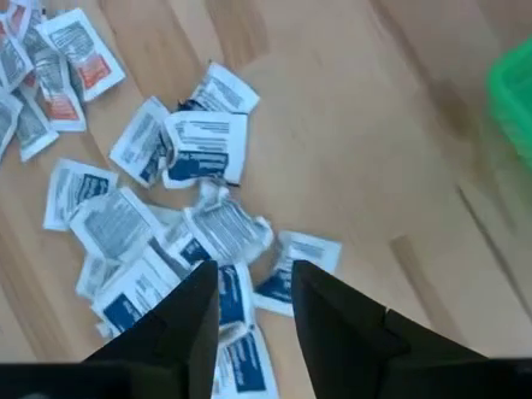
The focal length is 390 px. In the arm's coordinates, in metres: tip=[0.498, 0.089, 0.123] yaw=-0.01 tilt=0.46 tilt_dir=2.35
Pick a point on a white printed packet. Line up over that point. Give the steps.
White printed packet: at (307, 247)
Spot straight below the gripper: (316, 240)
Offset right in the picture: about -0.005 m
Offset up in the picture: about -0.005 m
Picture right, in the arm's axes = (cos(yaw), sin(yaw)) = (cos(-0.01), sin(-0.01)) = (1.000, -0.010)
Picture up, in the arm's axes = (-sin(yaw), cos(yaw)) = (0.010, 1.000)
Move = offset right * picture right + offset up * picture up = -0.005 * (1.000, -0.010) + (-0.005) * (0.010, 1.000) = (-0.005, -0.005) m
New position = tip + move = (0.498, 0.089) + (-0.005, -0.005) = (0.493, 0.084) m
Distance to move = sqrt((-0.005)^2 + (-0.005)^2) = 0.007 m
Lined up before the move (within 0.02 m)? 0.007 < 0.02, so yes
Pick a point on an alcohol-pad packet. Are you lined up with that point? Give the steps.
Alcohol-pad packet: at (243, 381)
Spot straight below the gripper: (316, 240)
Offset right in the picture: about -0.043 m
Offset up in the picture: about -0.090 m
Picture right, in the arm's axes = (cos(yaw), sin(yaw)) = (cos(-0.01), sin(-0.01)) = (1.000, -0.010)
Picture up, in the arm's axes = (-sin(yaw), cos(yaw)) = (0.010, 1.000)
Move = offset right * picture right + offset up * picture up = -0.043 * (1.000, -0.010) + (-0.090) * (0.010, 1.000) = (-0.044, -0.090) m
New position = tip + move = (0.498, 0.089) + (-0.044, -0.090) = (0.454, -0.001) m
Distance to move = sqrt((-0.044)^2 + (-0.090)^2) = 0.100 m
Lined up (within 0.02 m)? 0.100 >= 0.02, so no
